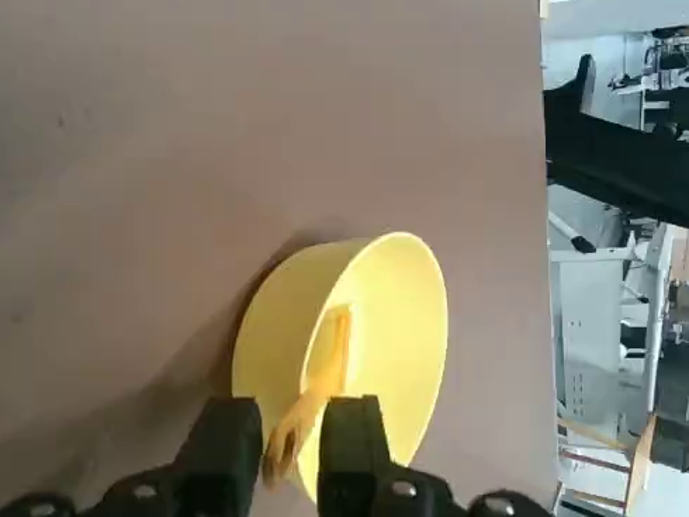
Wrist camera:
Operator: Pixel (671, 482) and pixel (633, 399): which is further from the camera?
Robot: pixel (671, 482)
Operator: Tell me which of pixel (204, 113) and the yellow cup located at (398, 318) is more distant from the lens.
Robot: the yellow cup located at (398, 318)
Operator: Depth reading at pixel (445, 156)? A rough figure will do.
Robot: 36 centimetres
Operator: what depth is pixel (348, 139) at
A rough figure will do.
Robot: 26 centimetres
